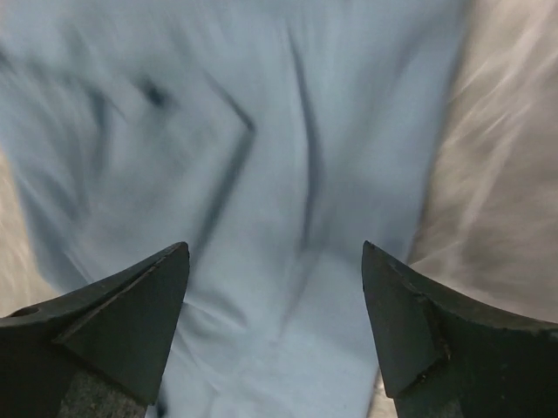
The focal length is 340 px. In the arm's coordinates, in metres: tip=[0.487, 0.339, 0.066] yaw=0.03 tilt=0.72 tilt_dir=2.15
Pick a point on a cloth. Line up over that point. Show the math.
Cloth: pixel (262, 132)
Spot straight below the gripper: (309, 221)
Gap right in the picture ≈ -0.027 m
Gap up in the picture ≈ 0.046 m
Picture right, in the arm's axes = (cos(yaw), sin(yaw)) = (cos(0.03), sin(0.03)) = (1.000, 0.030)
Picture up, in the arm's axes = (-sin(yaw), cos(yaw)) = (-0.030, 1.000)
Move = gap right * picture right + gap up * picture up = -0.027 * (1.000, 0.030) + 0.046 * (-0.030, 1.000) = (-0.028, 0.045) m
New position = tip + move = (0.487, 0.339) + (-0.028, 0.045) = (0.459, 0.384) m
Length of the move = sqrt((-0.028)^2 + 0.045^2) = 0.053 m
Already lined up (within 0.02 m)? 0.053 >= 0.02, so no
